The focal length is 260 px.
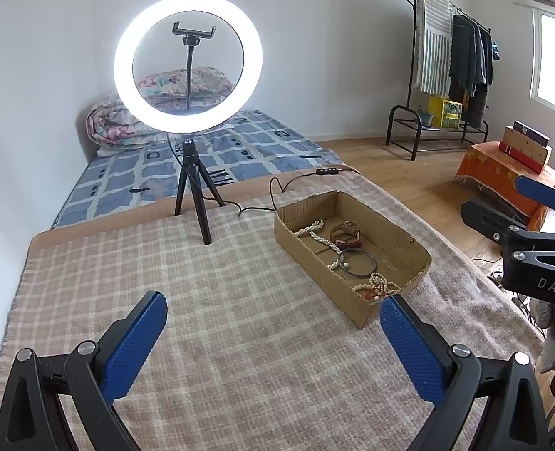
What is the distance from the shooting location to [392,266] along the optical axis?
16.95 inches

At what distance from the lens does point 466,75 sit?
146.3 centimetres

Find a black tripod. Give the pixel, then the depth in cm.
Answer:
[191,156], 46.3 cm

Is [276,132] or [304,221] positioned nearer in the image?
[304,221]

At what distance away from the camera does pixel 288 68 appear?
156.7 cm

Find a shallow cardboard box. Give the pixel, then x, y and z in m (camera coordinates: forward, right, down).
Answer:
[416,252], at (0.403, 0.244, 0.048)

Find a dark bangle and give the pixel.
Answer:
[358, 261]

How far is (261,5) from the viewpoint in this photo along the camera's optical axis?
1230 mm

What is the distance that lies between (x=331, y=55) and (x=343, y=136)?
0.711 metres

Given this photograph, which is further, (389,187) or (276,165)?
(389,187)

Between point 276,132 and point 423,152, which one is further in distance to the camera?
point 423,152

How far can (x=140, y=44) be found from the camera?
0.960 ft

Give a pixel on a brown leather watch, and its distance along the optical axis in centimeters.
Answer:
[345, 236], 50.1 centimeters

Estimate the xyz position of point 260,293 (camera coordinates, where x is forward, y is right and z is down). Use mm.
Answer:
(397, -27, 108)

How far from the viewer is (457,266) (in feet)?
1.391

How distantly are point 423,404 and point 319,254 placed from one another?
31.5 centimetres

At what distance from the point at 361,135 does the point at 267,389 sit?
2233mm

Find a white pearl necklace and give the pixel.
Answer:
[312,231]

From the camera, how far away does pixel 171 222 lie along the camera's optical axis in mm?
549

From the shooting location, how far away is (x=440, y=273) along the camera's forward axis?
42.2 centimetres

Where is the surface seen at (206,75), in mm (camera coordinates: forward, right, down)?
(987, -315, -675)

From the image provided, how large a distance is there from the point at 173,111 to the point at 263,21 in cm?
146.8
